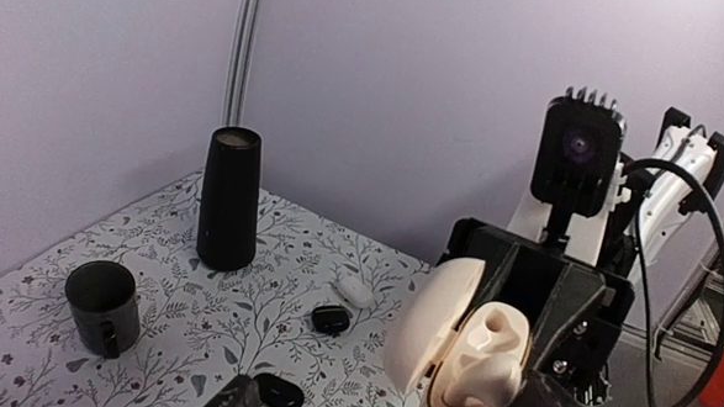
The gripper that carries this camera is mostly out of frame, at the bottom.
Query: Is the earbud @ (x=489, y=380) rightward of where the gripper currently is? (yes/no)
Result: Yes.
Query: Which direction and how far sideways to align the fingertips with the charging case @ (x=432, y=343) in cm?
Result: right by 1.0
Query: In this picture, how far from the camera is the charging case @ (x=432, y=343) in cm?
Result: 10.3
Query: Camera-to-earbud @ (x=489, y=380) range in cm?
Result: 9.7
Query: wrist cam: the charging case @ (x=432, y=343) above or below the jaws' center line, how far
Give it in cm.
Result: up by 0.6
